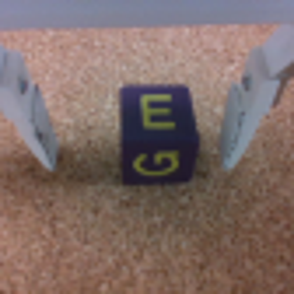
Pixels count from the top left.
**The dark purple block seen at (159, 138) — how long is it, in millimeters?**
close to 44 millimeters

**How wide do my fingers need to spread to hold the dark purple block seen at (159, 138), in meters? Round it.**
Probably around 0.03 meters.

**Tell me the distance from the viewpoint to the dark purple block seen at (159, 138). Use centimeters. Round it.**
Close to 15 centimeters.

